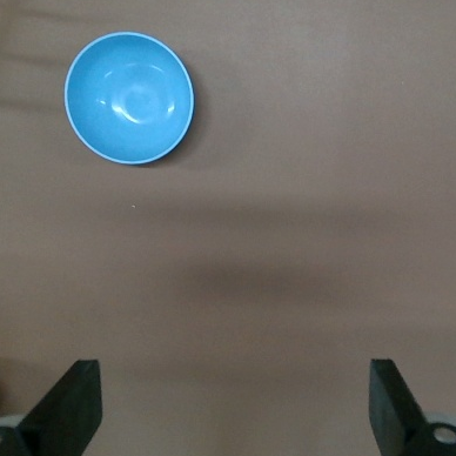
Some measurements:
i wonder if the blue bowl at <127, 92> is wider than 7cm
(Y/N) Y
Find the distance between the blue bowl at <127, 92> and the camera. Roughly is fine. 51cm
